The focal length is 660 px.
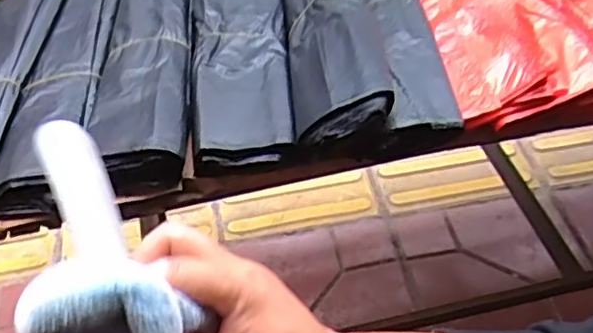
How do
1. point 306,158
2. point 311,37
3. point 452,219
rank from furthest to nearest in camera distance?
1. point 452,219
2. point 311,37
3. point 306,158

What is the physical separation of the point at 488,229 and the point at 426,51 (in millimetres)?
764

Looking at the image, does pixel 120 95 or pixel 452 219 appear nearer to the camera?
pixel 120 95

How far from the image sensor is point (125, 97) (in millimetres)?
577

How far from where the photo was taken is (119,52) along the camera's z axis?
639 mm

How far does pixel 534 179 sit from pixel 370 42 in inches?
35.50

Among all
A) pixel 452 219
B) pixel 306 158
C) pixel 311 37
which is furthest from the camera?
pixel 452 219

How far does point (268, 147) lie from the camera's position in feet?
1.75

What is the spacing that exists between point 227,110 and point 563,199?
0.89 metres

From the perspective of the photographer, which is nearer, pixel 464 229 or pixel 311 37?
pixel 311 37

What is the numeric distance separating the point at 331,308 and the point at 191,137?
1.910 ft

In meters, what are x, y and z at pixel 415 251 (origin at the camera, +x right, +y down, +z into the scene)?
(0.210, 0.153, 1.186)

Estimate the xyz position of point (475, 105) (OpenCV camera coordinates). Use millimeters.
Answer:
(150, -50, 576)

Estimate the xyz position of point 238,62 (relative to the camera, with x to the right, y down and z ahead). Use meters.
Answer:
(-0.054, -0.094, 0.615)

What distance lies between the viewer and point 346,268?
1.15 metres

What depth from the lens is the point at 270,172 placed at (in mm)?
554

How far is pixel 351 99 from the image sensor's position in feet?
1.69

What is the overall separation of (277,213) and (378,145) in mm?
738

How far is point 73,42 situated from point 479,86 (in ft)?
1.29

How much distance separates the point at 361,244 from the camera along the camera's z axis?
3.893ft

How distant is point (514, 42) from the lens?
24.01 inches

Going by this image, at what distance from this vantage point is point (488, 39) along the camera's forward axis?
621 mm
